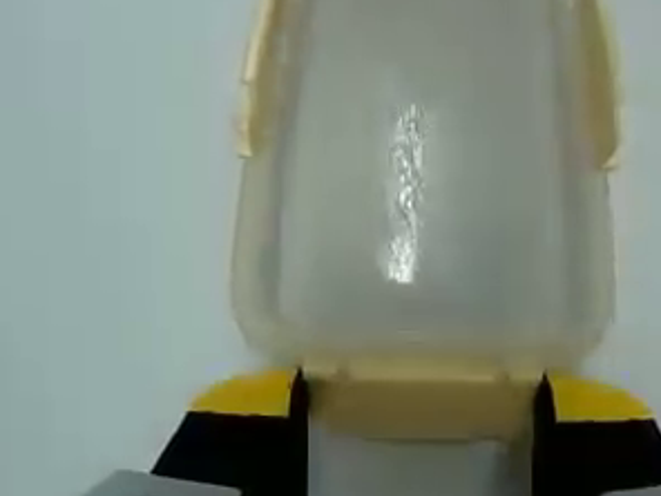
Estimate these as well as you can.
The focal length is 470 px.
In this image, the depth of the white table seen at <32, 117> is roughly 181 millimetres.
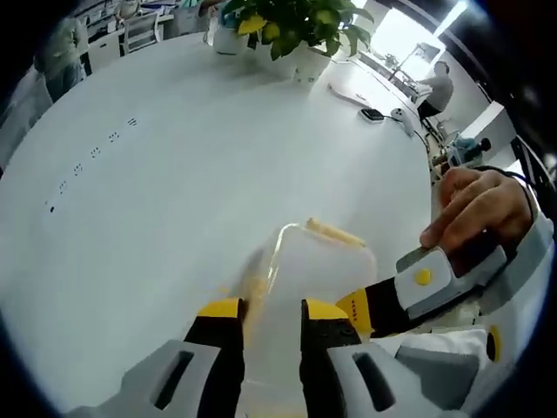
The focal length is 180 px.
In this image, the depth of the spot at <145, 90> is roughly 245 millimetres.
